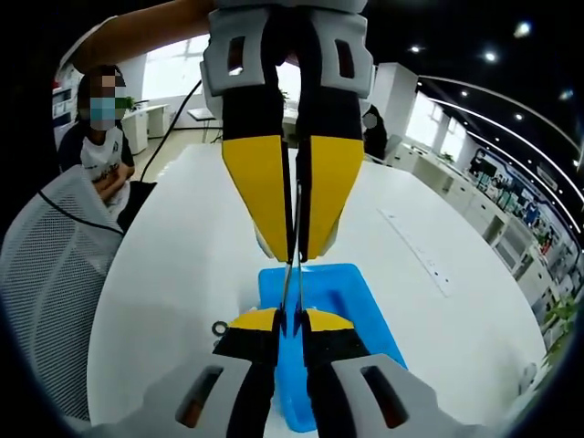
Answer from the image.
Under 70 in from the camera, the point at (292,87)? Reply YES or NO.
NO
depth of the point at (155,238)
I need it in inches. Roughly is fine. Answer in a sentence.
The camera sees the point at (155,238) at a depth of 10 in.
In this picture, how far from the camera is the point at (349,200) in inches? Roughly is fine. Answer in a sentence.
The point at (349,200) appears at a camera distance of 19 in.
